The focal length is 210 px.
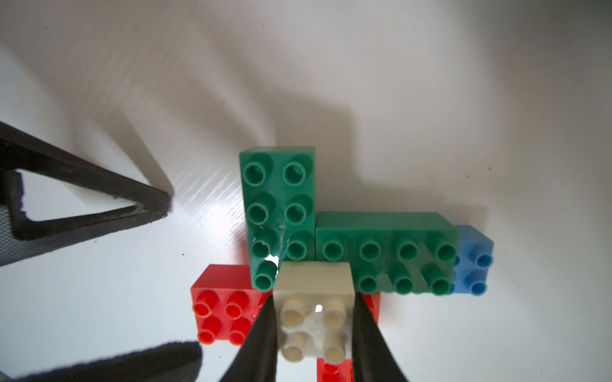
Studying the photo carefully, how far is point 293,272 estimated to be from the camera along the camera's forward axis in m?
0.091

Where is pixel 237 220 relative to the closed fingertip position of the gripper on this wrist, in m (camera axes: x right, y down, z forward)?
(-0.045, -0.032, 0.040)

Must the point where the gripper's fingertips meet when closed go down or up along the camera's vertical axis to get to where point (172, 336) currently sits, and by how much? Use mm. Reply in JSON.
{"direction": "down", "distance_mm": 54}

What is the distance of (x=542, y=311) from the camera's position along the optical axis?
14.7cm

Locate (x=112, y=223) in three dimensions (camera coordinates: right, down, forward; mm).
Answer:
(-101, 17, 110)

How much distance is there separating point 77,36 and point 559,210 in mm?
280

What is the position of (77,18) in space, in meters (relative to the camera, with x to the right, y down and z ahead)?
(-0.115, -0.078, 0.106)

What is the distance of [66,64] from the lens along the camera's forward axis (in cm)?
11.2

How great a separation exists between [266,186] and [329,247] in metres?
0.039

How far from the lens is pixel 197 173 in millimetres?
127

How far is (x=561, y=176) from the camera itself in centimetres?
12.2

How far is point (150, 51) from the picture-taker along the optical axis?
109mm

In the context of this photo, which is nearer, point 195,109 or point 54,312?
point 195,109

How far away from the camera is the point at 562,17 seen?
0.102 meters

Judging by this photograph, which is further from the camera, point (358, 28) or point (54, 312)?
point (54, 312)

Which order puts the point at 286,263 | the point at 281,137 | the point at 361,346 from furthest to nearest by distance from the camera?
the point at 281,137, the point at 286,263, the point at 361,346

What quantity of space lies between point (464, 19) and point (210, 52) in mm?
125

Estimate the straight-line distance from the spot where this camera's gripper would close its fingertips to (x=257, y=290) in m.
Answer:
0.028

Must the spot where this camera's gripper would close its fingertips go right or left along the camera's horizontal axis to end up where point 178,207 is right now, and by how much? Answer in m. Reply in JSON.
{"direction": "left", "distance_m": 0.081}

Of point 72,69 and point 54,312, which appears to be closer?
point 72,69

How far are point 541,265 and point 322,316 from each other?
0.511ft

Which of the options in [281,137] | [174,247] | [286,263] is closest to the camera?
[286,263]

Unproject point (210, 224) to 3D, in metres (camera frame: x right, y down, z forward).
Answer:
(-0.062, 0.022, 0.136)

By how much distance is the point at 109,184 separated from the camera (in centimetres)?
10.2

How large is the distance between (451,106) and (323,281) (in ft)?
0.345

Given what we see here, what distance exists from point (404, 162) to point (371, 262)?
0.057 metres

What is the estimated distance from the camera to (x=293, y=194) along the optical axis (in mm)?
93
